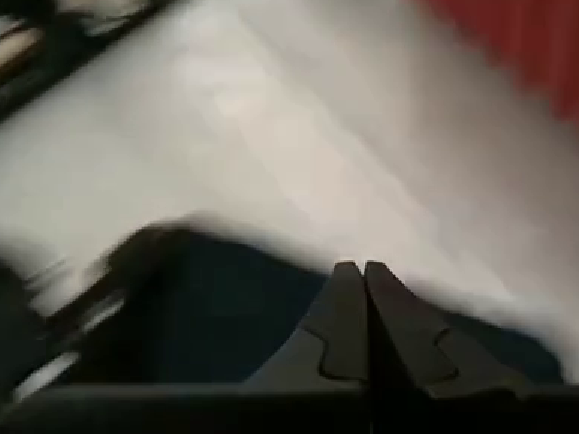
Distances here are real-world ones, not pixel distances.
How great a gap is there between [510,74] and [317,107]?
0.149 meters

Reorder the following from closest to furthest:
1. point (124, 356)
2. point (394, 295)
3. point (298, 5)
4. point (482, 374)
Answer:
point (482, 374) < point (394, 295) < point (124, 356) < point (298, 5)

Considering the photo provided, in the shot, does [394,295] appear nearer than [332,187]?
Yes

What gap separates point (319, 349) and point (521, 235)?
265 millimetres

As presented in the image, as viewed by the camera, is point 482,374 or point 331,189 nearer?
point 482,374

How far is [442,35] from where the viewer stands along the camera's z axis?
0.386 metres

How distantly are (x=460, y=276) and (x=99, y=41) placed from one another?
1.481ft

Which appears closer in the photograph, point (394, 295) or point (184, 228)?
point (394, 295)

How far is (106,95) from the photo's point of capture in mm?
498

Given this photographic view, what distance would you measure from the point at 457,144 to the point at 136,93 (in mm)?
314

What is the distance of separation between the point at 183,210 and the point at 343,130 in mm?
142

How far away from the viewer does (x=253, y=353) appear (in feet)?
0.954

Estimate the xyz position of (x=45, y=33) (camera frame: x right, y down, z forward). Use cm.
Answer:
(-24.7, -18.6, 49.8)

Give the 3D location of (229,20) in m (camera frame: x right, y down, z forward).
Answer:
(-0.060, -0.199, 0.489)

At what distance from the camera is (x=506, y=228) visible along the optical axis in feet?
0.982

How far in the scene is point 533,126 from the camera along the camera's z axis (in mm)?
323

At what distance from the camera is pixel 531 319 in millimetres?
271

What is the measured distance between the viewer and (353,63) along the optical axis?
0.406m

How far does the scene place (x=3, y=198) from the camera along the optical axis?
47.8 centimetres

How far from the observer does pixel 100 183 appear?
44.2cm

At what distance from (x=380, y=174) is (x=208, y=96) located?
0.189 meters

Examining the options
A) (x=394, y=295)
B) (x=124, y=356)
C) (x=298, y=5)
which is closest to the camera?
(x=394, y=295)

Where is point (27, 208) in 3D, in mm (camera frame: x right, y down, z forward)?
(-241, -8, 459)
